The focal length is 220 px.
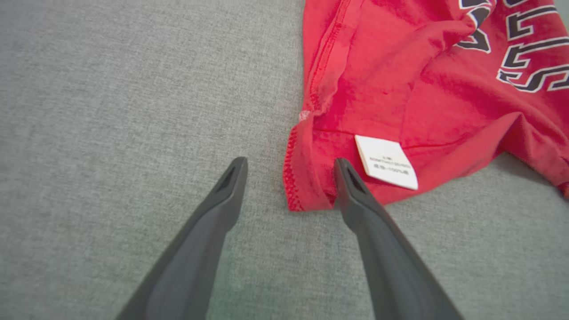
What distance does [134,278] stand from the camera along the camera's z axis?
0.093m

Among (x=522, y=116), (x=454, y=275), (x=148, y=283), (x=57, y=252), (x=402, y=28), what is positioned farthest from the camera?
(x=402, y=28)

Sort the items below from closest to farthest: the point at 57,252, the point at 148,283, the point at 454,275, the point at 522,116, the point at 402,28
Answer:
1. the point at 148,283
2. the point at 57,252
3. the point at 454,275
4. the point at 522,116
5. the point at 402,28

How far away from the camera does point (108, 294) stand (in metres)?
0.090

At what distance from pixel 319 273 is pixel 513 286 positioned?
12.7 centimetres

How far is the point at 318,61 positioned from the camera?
14.8cm

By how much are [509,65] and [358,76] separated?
0.168 m

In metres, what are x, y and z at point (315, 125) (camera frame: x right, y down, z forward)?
(0.018, -0.016, 0.131)

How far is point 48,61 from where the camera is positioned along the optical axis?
11.8 cm

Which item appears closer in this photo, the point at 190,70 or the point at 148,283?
the point at 148,283

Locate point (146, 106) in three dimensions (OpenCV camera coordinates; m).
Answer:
(-0.078, -0.025, 0.118)

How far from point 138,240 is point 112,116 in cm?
6.7

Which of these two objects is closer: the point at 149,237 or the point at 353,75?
the point at 149,237

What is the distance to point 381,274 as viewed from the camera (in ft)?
0.198

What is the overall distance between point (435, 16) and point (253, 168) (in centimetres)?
21.9

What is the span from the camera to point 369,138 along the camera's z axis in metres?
0.131

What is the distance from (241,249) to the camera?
0.104m

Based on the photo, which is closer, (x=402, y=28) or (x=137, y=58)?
(x=137, y=58)

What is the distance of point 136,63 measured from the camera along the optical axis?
127 mm

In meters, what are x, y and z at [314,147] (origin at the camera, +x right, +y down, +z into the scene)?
(0.017, -0.003, 0.126)

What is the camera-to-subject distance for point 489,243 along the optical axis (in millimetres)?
129

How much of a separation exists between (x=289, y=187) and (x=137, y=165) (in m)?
0.078

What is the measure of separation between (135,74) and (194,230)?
0.109 meters
